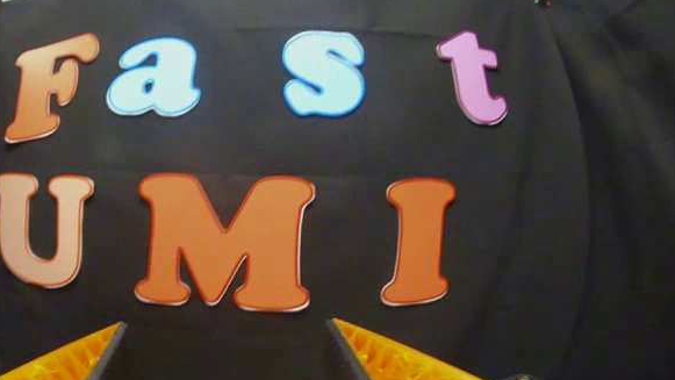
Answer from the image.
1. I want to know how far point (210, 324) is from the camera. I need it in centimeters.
71.7 centimeters
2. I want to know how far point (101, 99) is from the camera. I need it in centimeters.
73.1 centimeters
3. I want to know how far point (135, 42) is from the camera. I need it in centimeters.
75.4 centimeters
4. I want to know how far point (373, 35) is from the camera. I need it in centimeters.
83.9 centimeters
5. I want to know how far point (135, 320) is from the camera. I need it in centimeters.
69.6 centimeters
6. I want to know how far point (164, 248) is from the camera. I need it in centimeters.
72.0 centimeters
